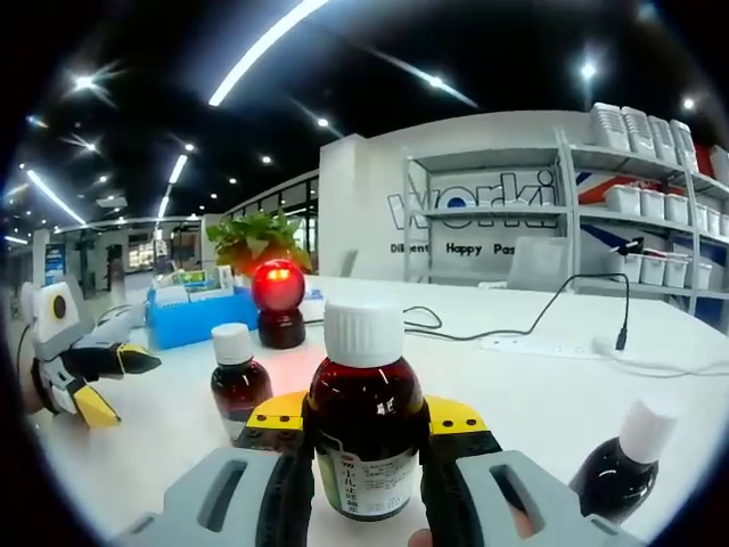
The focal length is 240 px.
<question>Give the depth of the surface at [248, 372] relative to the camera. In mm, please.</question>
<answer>138</answer>
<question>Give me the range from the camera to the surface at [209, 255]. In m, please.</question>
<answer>5.464</answer>
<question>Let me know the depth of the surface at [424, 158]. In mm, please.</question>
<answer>2089</answer>
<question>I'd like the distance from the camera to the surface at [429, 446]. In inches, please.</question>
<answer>2.5</answer>
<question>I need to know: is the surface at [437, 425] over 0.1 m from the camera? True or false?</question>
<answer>false</answer>
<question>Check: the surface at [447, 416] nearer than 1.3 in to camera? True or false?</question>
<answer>false</answer>
